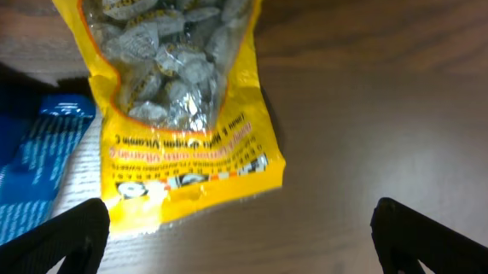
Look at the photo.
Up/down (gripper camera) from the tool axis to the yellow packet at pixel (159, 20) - Up
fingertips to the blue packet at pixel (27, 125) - 0.109 metres
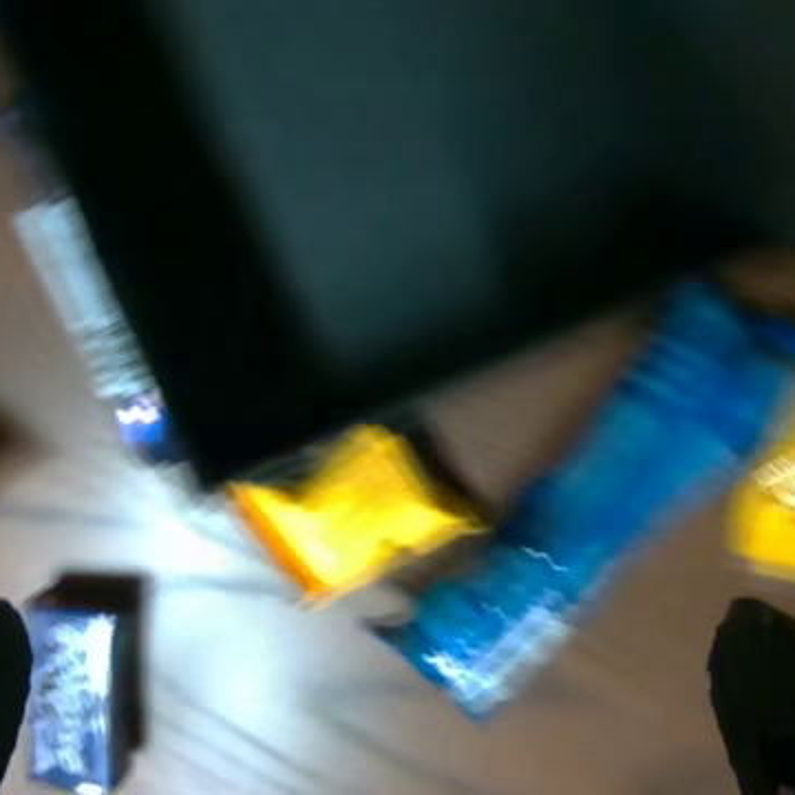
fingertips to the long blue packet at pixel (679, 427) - 0.177 metres
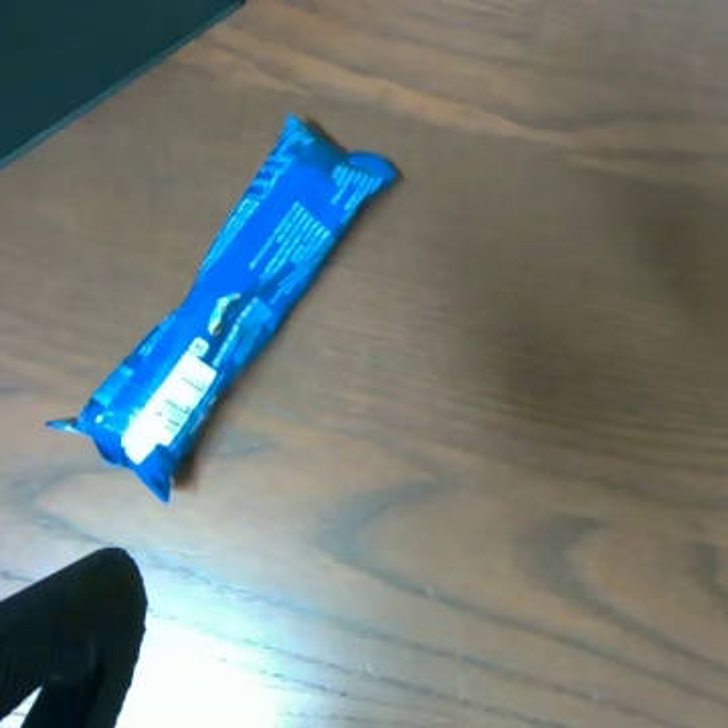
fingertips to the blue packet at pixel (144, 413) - 0.211 metres
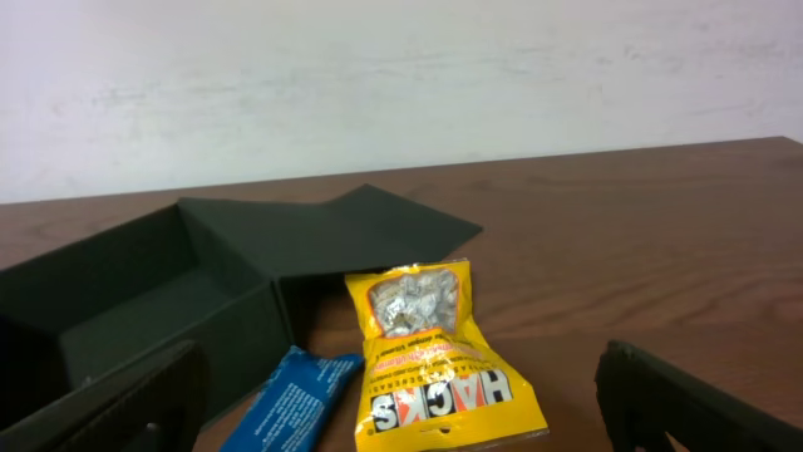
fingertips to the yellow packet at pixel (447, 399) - 0.173 metres
